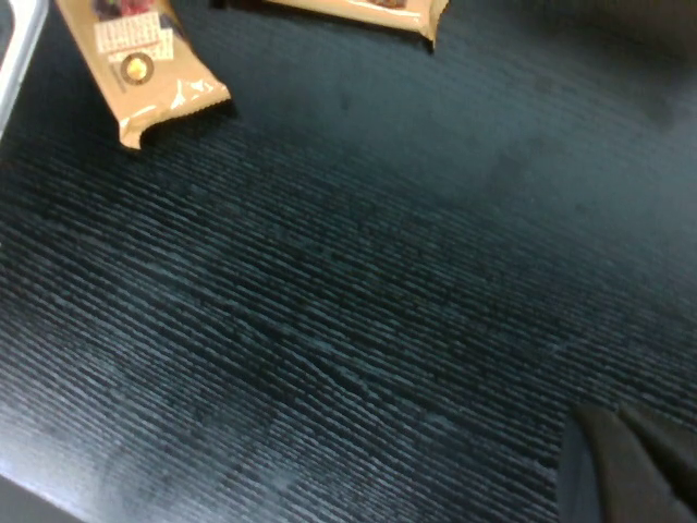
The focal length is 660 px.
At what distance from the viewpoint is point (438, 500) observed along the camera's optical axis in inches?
13.43

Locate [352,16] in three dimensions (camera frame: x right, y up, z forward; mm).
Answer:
(3, 144, 370)

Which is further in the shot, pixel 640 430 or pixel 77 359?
pixel 77 359

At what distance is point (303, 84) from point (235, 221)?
0.284 feet

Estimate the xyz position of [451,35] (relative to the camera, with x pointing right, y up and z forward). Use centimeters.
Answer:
(5.9, 13.5, 37.2)

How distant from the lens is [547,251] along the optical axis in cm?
35.5

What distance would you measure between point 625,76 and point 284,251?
0.687 feet

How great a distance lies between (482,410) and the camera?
13.63 inches

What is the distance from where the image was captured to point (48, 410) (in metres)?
0.361

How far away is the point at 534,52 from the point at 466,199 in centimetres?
9.1

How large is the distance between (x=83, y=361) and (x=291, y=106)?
0.181 meters

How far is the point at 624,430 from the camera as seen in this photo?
102 mm

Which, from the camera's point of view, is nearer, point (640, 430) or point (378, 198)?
point (640, 430)

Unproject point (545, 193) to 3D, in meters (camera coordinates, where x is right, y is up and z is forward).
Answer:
(0.108, 0.045, 0.359)

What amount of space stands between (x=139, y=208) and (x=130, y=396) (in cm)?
10.3

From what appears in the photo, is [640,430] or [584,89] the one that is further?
[584,89]

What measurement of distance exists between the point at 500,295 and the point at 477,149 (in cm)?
8.1

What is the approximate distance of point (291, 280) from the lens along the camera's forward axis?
0.361 meters

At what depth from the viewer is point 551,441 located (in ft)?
1.124

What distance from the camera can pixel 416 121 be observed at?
36.8 centimetres

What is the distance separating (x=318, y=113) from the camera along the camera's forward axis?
37.1 cm
